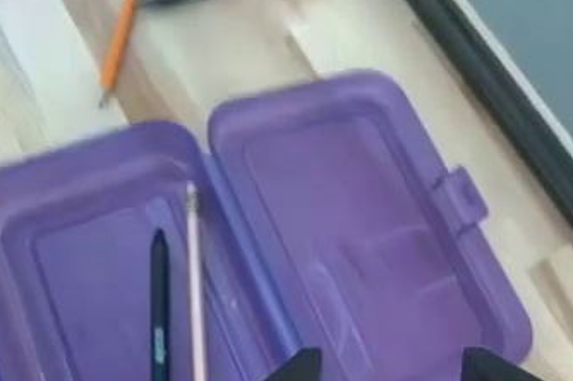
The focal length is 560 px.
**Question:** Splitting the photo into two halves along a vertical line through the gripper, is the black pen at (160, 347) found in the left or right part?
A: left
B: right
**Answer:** A

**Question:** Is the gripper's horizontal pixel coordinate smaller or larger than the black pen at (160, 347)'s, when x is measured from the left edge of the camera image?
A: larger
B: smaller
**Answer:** A

